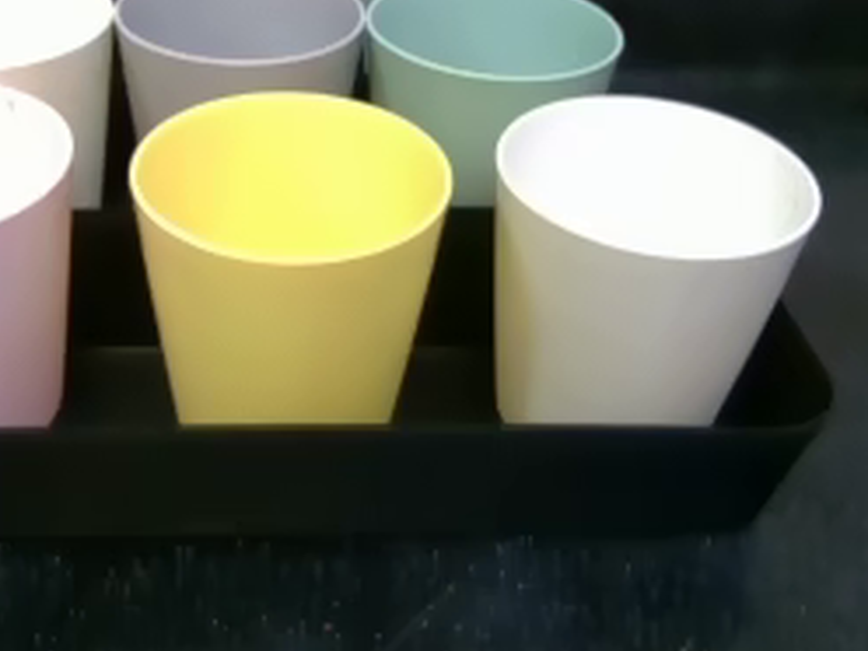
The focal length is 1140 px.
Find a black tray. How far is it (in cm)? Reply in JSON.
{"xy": [110, 474], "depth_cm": 28.1}
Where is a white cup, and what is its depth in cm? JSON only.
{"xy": [656, 197], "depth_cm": 31.0}
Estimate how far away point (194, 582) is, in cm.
28.6
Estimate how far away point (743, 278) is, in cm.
26.0
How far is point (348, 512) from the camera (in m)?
0.294
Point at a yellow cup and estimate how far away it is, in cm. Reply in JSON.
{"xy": [292, 180], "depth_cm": 31.3}
